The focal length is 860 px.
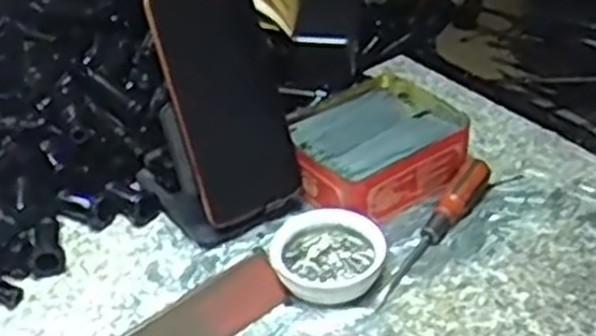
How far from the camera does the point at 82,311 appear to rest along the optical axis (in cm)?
57.8

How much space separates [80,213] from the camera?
650 mm

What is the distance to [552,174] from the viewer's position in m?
0.677

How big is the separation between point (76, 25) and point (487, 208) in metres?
0.366

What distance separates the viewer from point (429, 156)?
634mm

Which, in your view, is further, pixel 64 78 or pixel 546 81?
pixel 546 81

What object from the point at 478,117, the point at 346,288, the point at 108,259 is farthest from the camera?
the point at 478,117

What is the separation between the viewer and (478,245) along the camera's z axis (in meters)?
0.608

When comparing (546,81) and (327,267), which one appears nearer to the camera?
(327,267)

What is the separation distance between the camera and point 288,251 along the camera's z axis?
0.593 m

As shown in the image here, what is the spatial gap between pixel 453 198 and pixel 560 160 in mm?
118

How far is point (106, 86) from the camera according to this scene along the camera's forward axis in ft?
2.319

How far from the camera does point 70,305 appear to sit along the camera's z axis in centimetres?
58.4

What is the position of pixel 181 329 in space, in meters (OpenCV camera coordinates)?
(-0.074, 0.102, 0.549)

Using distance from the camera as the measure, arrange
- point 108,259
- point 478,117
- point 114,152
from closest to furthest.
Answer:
1. point 108,259
2. point 114,152
3. point 478,117

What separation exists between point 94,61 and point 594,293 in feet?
1.424

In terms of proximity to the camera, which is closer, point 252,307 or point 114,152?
point 252,307

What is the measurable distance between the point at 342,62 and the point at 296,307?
260 mm

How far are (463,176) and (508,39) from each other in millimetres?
284

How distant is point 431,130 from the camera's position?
2.183ft

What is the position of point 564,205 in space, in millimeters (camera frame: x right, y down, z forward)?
(197, 28, 642)

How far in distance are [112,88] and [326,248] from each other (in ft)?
0.784

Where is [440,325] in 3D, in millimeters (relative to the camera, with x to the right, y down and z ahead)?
(90, 100, 551)
